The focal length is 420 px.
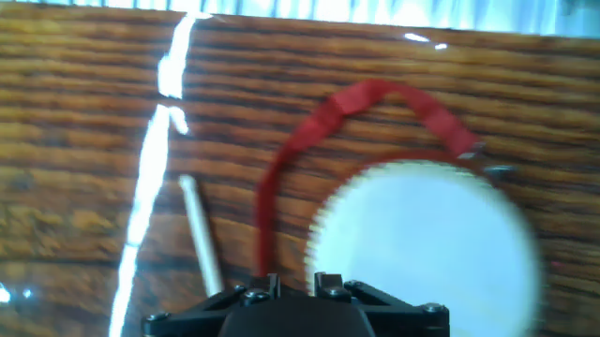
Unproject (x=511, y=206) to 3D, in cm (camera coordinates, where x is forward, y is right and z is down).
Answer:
(38.2, 18.7, 3.8)

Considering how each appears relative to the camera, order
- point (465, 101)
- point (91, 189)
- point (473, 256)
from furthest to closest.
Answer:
1. point (91, 189)
2. point (465, 101)
3. point (473, 256)

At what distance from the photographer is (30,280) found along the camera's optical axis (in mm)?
472

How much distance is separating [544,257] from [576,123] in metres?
0.122

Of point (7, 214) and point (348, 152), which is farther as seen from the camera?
point (7, 214)

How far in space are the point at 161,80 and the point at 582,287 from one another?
1.465ft

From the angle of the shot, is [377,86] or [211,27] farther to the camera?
[211,27]

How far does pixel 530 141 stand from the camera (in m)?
0.382

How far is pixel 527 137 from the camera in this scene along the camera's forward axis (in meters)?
0.382

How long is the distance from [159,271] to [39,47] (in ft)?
0.943

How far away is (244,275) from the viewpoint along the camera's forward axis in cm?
42.6

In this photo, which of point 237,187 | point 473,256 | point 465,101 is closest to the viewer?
point 473,256

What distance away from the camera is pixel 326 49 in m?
0.420

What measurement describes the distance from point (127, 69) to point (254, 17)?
0.493ft

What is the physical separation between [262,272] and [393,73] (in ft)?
0.768

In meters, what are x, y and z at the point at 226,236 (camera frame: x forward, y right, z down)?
(0.431, -0.078, 0.073)

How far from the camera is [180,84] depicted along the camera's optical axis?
1.468 ft

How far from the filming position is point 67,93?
1.545 ft

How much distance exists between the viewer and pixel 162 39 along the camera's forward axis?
1.487 ft

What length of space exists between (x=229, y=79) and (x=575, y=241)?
356 mm

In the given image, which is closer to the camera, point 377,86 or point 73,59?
point 377,86

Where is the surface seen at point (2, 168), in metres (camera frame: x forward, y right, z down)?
(0.483, -0.342, 0.004)

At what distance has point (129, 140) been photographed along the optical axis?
45.5 centimetres
